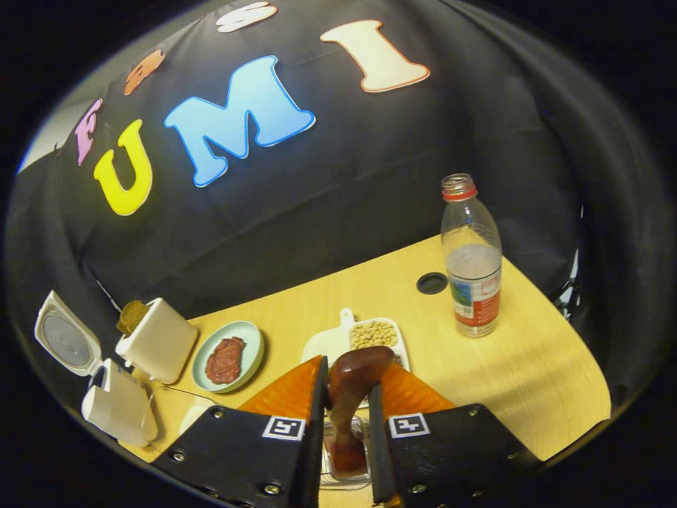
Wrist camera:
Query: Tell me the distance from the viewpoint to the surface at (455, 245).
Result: 18.0 cm
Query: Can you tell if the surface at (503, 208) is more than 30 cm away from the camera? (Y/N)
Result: Y
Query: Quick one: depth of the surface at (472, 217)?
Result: 16.4 cm
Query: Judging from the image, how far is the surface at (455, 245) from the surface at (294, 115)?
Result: 46.1 cm
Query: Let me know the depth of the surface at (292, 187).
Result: 49.9 cm
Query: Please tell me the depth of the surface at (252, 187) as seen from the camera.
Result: 50.1 cm
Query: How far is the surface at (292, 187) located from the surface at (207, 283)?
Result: 42.9 cm
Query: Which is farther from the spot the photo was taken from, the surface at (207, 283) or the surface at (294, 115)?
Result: The surface at (207, 283)
